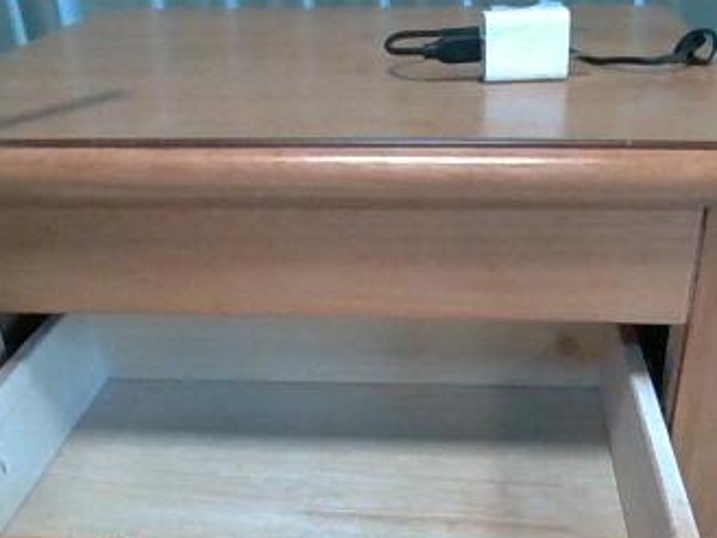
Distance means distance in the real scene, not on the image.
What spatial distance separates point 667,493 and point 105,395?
1.213ft

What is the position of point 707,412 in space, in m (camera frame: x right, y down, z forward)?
(0.178, 0.073, 0.428)

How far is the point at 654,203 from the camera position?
1.249 feet

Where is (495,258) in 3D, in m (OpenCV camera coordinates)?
(0.065, -0.005, 0.407)

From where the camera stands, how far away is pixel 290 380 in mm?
576

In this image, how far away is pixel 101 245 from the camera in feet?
1.421

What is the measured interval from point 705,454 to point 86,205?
0.335 meters

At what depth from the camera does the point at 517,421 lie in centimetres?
52.1

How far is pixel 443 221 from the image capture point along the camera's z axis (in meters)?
0.403

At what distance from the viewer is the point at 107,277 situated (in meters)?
0.441

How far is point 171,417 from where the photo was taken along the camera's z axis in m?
0.549

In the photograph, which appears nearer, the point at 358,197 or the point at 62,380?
the point at 358,197

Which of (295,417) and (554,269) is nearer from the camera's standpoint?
(554,269)

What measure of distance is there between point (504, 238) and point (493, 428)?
0.161 meters

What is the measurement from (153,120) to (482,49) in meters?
0.182

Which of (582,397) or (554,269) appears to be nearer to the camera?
(554,269)

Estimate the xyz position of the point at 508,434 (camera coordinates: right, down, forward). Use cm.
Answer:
(9.0, 10.0, 51.0)

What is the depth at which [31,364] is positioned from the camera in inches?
19.60

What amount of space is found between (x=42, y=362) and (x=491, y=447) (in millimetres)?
266

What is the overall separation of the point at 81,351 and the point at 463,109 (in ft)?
0.949

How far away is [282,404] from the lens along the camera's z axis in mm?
554
